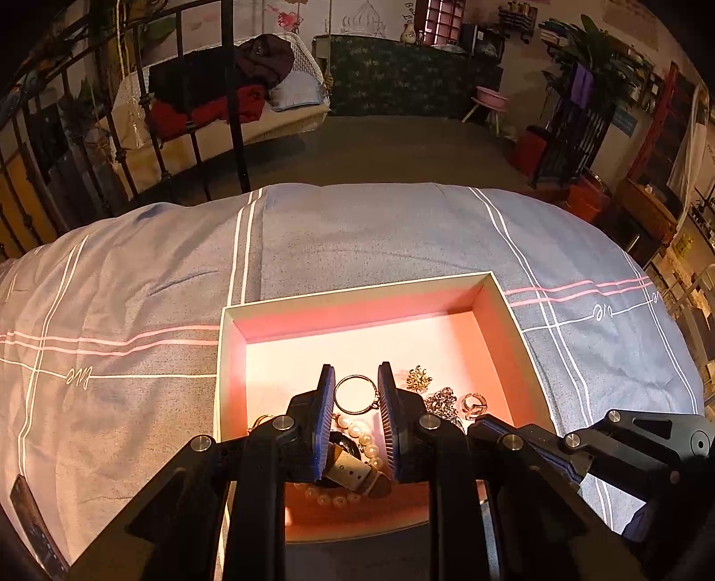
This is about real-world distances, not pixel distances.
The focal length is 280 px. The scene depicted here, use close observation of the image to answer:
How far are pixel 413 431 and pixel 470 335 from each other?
0.159 metres

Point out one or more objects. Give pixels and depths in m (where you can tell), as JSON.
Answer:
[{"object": "black iron bedframe", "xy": [232, 98], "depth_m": 0.518}, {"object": "hoop ring", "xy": [355, 393]}, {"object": "grey plaid bedspread", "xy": [357, 232], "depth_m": 0.284}]

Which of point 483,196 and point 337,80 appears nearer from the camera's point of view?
point 483,196

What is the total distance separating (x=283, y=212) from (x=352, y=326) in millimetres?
159

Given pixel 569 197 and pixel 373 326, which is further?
pixel 569 197

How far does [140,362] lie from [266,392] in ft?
0.423

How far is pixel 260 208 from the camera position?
0.934ft

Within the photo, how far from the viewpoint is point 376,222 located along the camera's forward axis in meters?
0.297

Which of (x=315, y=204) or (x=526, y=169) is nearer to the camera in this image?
(x=315, y=204)

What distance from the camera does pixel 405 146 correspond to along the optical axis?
1590 millimetres

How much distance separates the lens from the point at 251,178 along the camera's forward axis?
4.130 feet

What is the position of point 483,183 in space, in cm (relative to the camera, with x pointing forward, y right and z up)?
(139.7, 74.6, 69.6)

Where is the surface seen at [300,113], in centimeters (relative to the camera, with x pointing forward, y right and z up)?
(101.7, -25.9, 85.0)

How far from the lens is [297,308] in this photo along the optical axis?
18.4cm

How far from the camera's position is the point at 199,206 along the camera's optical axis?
0.326 metres

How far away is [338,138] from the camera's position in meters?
1.594

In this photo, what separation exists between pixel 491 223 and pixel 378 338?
0.736ft

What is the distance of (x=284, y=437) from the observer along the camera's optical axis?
7.3 cm
